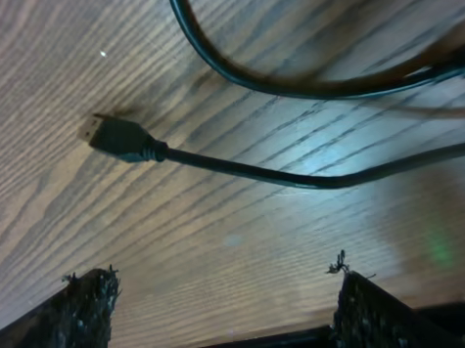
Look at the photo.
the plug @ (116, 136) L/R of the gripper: left
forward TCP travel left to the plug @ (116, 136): 53 mm
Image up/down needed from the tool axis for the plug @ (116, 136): up
